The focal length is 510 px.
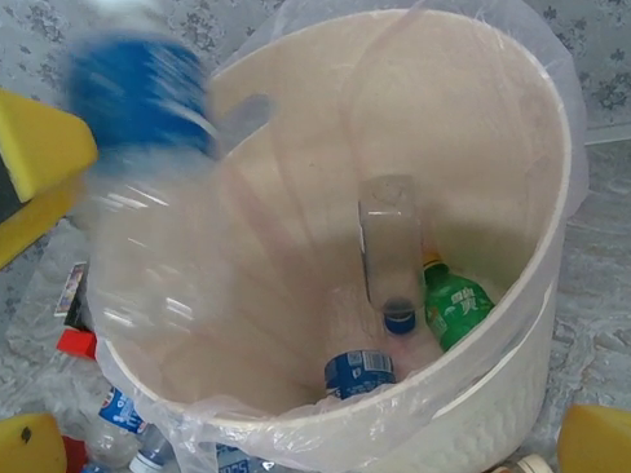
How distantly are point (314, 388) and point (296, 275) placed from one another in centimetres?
10.8

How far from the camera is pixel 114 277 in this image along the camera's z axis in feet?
0.96

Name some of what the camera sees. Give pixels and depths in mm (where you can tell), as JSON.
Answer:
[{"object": "green bottle", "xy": [453, 301], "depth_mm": 450}, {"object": "clear bottle", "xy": [388, 238]}, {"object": "blue-labelled bottle", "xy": [360, 370], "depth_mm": 440}]

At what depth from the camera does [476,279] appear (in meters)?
0.49

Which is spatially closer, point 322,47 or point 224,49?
point 322,47

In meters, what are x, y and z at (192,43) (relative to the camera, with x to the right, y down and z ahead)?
(-0.139, -0.218, 0.568)

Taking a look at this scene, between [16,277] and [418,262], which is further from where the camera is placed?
[16,277]

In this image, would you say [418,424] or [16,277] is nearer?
[418,424]

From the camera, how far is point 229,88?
356mm

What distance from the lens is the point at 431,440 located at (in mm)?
267

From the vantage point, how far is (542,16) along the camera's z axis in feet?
1.57

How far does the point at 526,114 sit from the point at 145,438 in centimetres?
46.3

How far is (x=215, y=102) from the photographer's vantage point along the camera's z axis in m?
0.36

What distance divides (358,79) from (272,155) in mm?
91

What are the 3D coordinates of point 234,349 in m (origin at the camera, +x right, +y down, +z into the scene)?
(-0.063, 0.088, 0.389)

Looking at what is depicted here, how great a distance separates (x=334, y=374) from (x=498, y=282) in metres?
0.18

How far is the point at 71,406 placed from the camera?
0.64 meters

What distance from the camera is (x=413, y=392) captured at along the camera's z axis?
0.606ft
